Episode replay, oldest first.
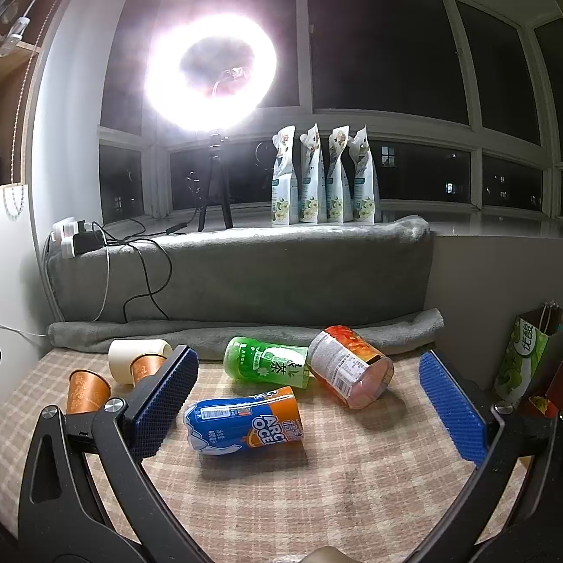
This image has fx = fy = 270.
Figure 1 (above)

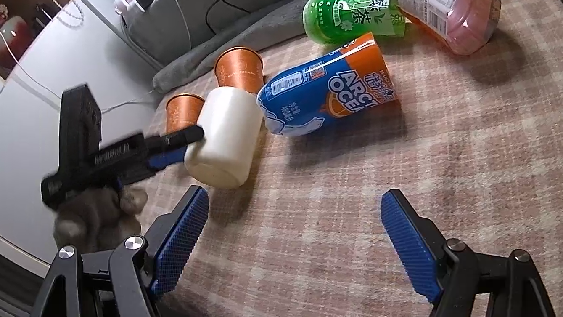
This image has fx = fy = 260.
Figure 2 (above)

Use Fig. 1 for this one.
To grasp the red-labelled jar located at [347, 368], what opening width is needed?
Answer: approx. 7.5 centimetres
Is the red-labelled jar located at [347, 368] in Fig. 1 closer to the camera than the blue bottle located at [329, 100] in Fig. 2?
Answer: nope
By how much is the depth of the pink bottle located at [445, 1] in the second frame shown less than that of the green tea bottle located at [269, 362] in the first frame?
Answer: 16.9 centimetres
